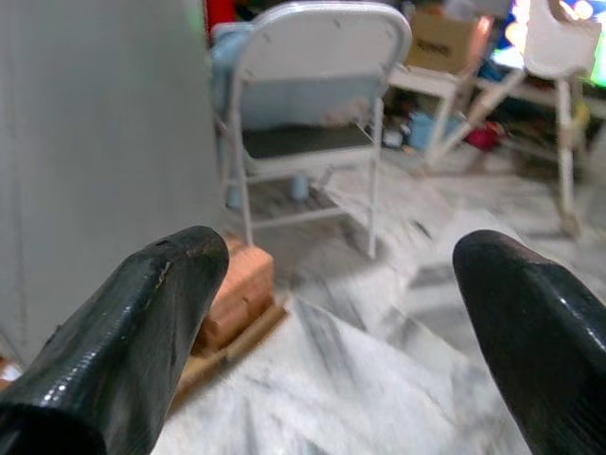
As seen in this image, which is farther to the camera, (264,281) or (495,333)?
(264,281)

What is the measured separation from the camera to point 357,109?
42.48 inches

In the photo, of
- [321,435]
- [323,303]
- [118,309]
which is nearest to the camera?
[118,309]

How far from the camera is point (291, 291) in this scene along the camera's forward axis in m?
1.134

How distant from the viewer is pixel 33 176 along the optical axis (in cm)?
49.5

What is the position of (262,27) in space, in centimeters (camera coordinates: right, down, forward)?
(-7.9, -39.7, 76.5)

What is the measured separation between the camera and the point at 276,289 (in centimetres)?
113.4

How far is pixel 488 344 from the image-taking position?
0.084 metres

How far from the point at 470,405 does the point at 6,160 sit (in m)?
0.998

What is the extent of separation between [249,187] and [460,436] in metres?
1.104

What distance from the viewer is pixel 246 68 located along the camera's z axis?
0.839 m

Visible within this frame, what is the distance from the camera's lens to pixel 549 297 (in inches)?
2.62

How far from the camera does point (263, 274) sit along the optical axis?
96.1 cm

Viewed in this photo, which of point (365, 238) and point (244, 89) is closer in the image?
point (244, 89)

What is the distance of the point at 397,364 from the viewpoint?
0.960 m

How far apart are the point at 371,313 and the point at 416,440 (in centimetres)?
34.2

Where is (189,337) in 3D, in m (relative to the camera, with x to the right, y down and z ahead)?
(-0.024, 0.025, 0.083)

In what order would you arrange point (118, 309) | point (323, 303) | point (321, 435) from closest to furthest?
point (118, 309)
point (321, 435)
point (323, 303)

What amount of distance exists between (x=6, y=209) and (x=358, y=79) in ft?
2.611

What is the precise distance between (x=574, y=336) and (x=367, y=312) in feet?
3.478

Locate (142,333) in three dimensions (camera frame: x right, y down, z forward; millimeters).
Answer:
(-26, 17, 61)

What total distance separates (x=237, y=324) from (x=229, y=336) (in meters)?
0.032
